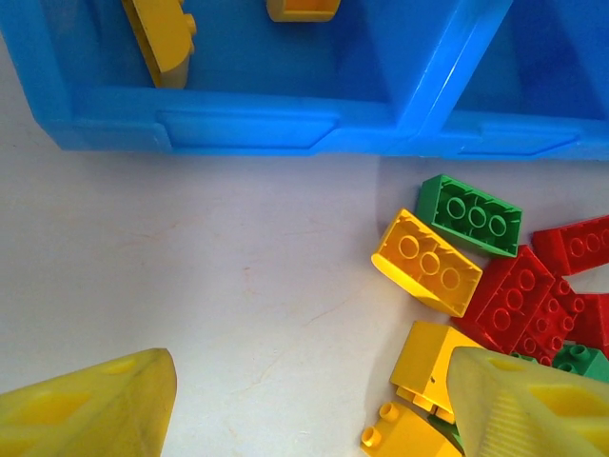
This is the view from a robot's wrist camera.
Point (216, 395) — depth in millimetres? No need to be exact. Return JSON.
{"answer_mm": 181}
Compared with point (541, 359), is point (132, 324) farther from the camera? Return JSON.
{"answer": false}
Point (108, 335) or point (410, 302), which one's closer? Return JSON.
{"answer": "point (108, 335)"}
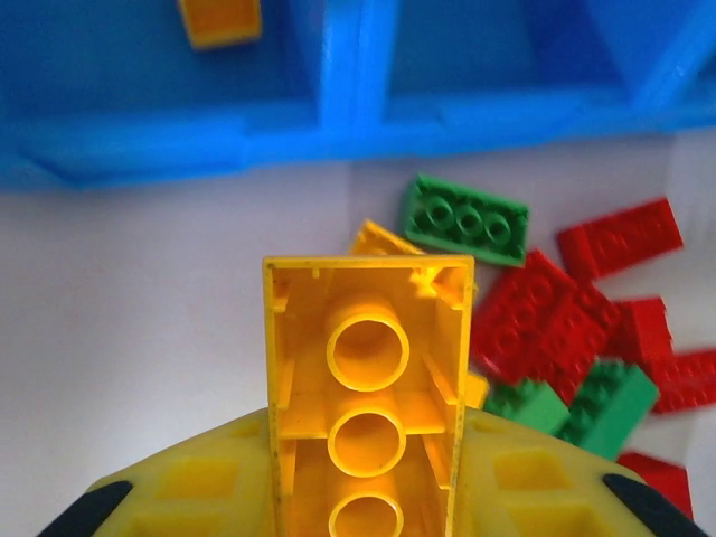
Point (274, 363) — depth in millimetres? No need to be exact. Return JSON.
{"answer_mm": 71}
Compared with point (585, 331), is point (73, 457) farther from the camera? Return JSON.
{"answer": false}
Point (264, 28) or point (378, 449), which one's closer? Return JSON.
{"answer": "point (378, 449)"}
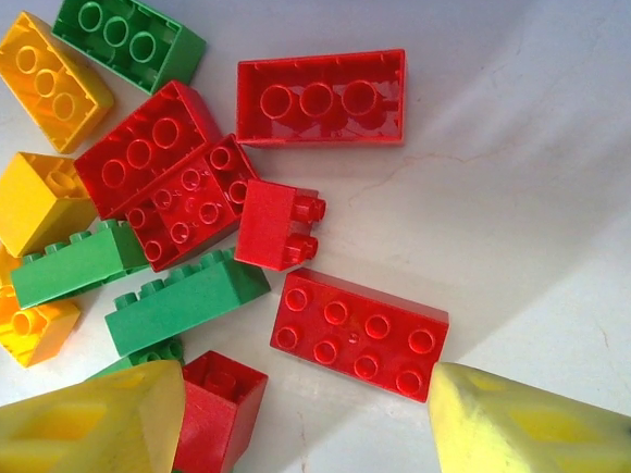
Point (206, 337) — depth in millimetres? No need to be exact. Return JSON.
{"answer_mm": 202}
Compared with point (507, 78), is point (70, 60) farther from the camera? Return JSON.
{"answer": true}
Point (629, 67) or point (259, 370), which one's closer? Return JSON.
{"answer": "point (629, 67)"}
